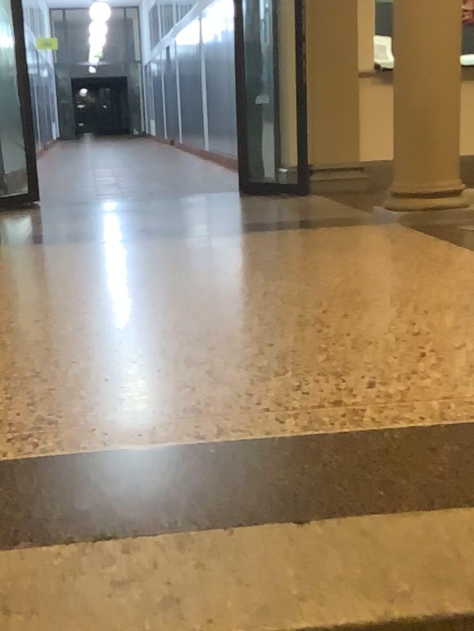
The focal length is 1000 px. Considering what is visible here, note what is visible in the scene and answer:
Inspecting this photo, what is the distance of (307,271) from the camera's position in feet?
13.8

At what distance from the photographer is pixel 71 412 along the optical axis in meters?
2.39

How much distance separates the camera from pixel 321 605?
144 cm

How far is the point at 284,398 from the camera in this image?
8.04 ft

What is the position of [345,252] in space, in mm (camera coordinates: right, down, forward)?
(500, -293, 4634)

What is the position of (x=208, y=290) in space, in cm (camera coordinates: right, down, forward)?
(-11, -10, 387)

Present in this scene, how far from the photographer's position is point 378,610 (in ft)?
4.68

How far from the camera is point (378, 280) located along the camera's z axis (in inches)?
155

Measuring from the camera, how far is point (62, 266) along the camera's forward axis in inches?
179

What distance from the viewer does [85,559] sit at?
1.62 meters

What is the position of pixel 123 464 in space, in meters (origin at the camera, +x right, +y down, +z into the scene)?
(-0.23, 0.30, 2.03)

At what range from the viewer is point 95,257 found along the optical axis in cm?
473
